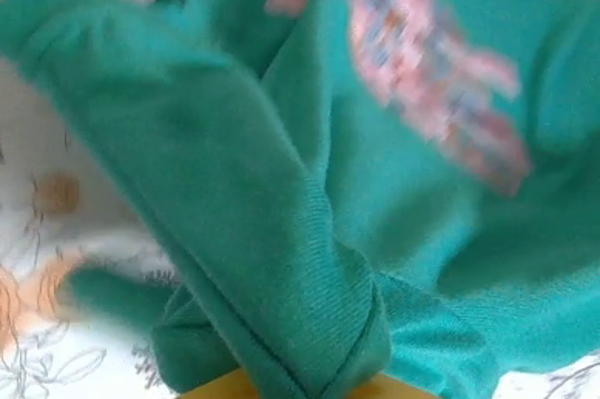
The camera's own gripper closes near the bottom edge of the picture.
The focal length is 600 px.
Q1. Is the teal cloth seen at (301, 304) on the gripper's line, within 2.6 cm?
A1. yes

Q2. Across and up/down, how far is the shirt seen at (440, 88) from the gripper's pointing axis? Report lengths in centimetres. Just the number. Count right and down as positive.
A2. [8.4, 4.0]

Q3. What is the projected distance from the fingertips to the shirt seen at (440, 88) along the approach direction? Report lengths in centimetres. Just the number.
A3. 26.6

